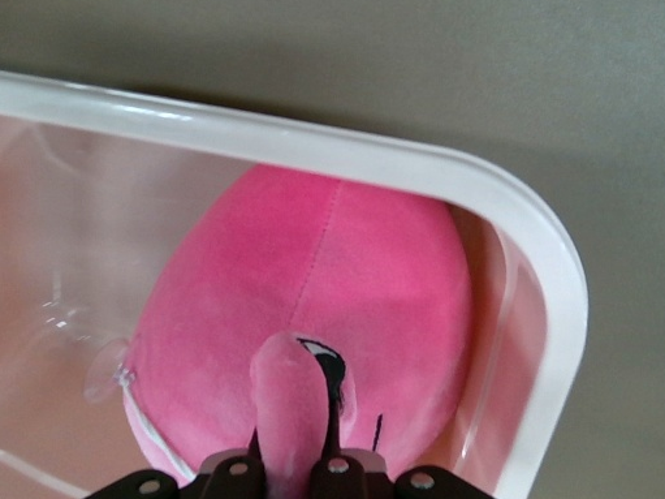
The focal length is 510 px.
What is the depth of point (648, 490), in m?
0.331
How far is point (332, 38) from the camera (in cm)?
26.6
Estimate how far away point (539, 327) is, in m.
0.161
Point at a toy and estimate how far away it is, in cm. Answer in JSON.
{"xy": [318, 279], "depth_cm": 18.5}
